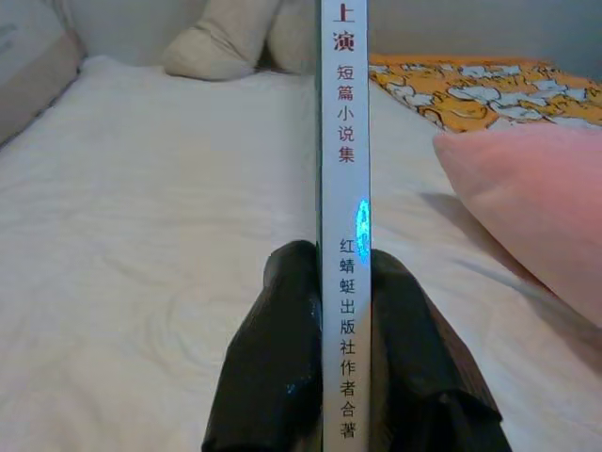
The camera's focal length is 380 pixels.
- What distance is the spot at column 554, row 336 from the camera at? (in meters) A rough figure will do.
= 0.35
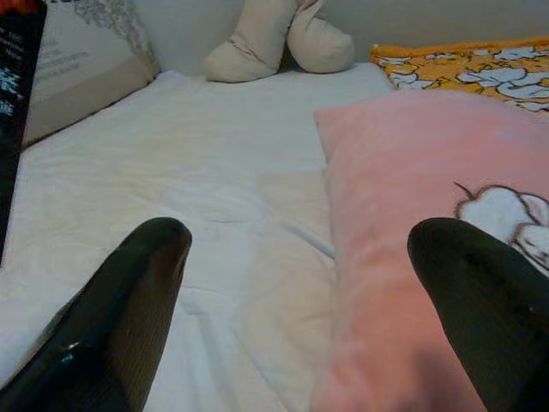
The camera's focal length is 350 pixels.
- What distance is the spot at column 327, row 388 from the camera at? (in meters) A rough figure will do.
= 0.15
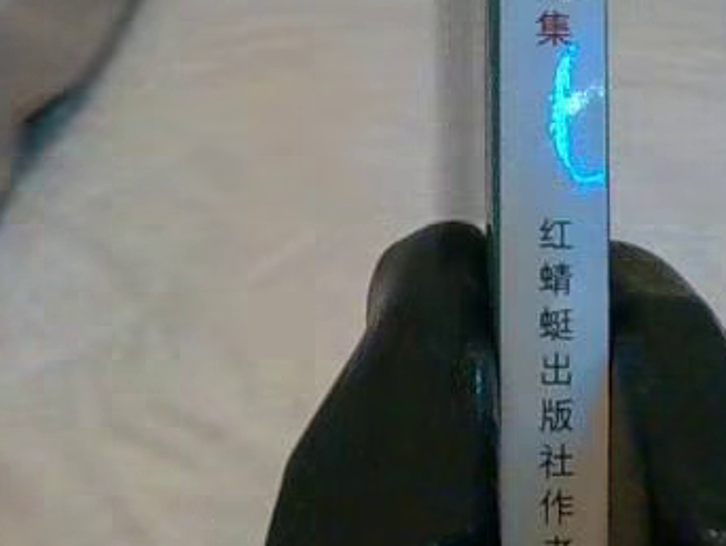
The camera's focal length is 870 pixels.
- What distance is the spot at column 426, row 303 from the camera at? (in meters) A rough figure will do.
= 0.08
